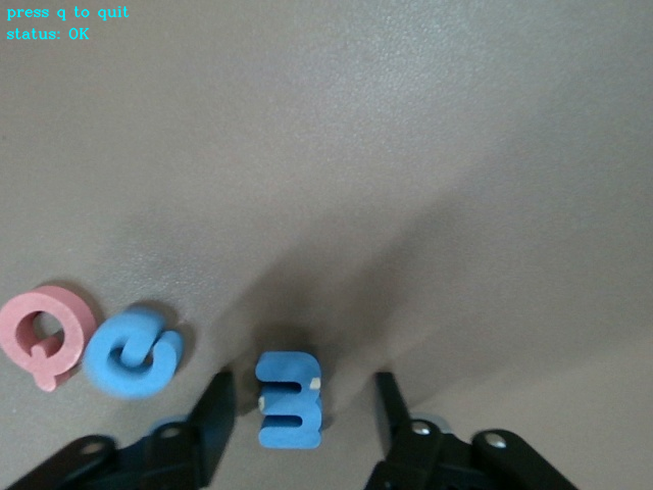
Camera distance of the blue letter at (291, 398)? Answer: The camera is 0.148 m from the blue letter at (291, 398).
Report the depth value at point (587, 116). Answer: I'd estimate 0.133 m.
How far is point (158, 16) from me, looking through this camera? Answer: Looks like 0.130 m.
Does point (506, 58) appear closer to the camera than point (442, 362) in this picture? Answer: Yes.
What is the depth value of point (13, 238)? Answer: Maybe 0.145 m.
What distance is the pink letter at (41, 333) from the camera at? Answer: Maybe 0.151 m.
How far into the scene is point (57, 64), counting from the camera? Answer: 0.133 m.
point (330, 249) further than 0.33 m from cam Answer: No.
